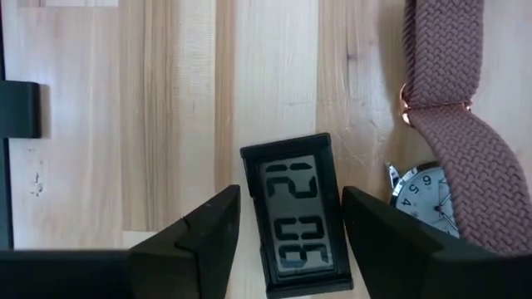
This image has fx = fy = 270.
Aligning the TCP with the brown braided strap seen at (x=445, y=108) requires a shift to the right.
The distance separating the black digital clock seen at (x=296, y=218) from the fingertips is 0.3 in.
